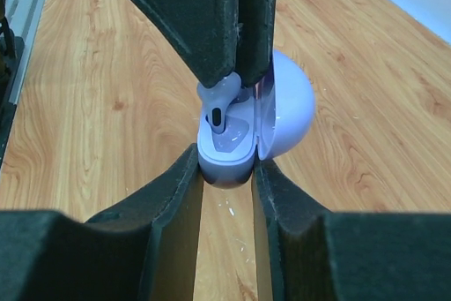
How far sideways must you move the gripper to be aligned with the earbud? Around 0.1 inches left.
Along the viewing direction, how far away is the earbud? 4.6 inches or so.
